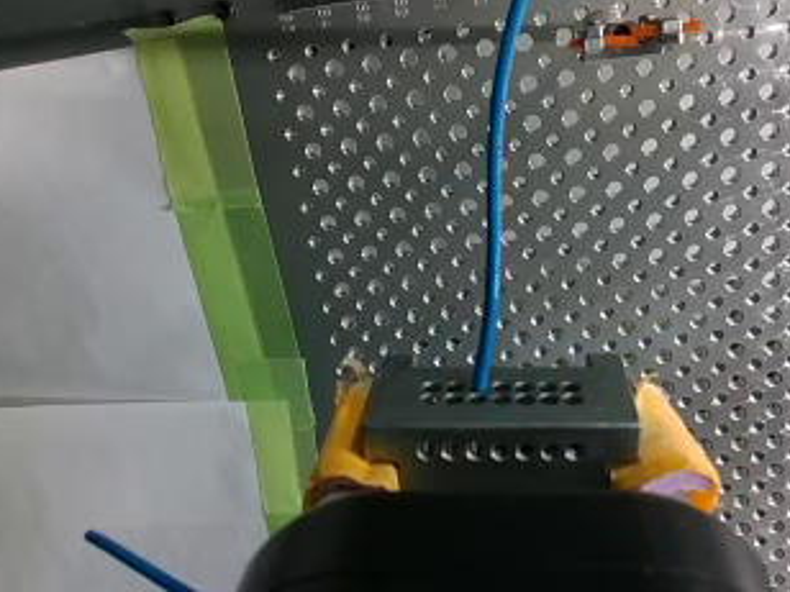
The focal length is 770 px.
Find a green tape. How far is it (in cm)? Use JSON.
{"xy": [183, 60], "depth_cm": 41.0}
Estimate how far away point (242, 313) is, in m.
0.46
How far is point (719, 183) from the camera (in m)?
0.41
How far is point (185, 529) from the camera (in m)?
0.52
